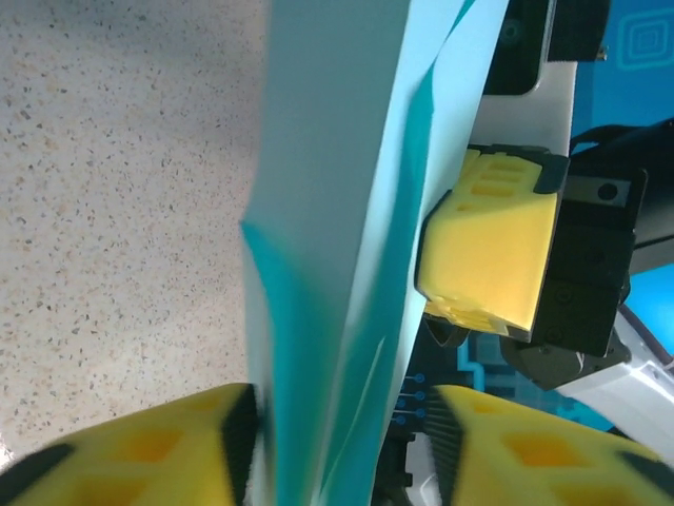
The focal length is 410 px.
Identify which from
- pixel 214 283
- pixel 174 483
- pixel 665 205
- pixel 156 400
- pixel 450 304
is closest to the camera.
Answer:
pixel 174 483

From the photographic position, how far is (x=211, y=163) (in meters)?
0.35

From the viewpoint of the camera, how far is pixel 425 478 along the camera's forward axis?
443 mm

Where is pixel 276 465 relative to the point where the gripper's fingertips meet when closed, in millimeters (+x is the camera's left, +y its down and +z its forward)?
(14, 9, -11)

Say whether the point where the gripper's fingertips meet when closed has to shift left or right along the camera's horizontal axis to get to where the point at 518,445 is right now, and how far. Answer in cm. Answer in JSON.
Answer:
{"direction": "right", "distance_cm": 2.8}

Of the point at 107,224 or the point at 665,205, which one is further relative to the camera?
the point at 107,224

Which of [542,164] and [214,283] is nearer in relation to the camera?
[542,164]

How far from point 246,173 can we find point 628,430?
388mm

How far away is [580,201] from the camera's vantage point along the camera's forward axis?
0.495 feet

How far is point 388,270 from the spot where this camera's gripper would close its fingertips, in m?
0.03

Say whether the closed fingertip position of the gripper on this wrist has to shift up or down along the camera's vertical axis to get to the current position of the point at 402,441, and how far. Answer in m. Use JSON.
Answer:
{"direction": "down", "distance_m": 0.184}

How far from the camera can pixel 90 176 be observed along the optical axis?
9.24 inches

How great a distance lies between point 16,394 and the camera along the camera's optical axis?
0.634 feet

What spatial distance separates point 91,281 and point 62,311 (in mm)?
23

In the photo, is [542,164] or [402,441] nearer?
[542,164]

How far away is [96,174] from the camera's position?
239mm

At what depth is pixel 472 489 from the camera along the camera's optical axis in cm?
6.2

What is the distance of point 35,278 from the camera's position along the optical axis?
7.99 inches

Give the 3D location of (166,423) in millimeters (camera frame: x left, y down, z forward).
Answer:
(29, 29, 70)

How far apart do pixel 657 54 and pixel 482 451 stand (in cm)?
72.7

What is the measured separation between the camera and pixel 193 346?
0.32 metres

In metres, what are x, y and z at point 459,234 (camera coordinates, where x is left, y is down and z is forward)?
(-0.027, -0.004, 0.091)

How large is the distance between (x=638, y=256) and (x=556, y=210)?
156 millimetres

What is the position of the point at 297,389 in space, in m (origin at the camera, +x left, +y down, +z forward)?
(0.008, 0.027, 0.080)

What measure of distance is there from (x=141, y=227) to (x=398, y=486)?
374mm

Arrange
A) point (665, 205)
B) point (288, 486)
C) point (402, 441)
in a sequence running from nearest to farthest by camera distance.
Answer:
point (288, 486) < point (665, 205) < point (402, 441)

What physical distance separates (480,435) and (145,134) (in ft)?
0.93
